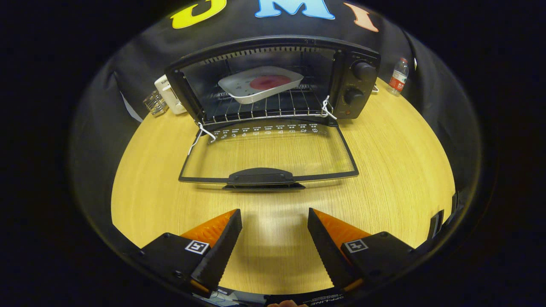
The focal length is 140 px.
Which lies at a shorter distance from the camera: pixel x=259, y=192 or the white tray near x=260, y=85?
pixel x=259, y=192
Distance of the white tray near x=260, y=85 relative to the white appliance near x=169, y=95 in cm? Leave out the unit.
25.1
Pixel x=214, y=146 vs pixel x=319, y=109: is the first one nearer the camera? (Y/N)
N
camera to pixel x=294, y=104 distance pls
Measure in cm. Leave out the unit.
23.4
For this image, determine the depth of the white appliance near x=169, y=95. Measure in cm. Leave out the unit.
24.2
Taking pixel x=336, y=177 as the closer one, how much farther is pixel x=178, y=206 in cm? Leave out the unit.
2.7
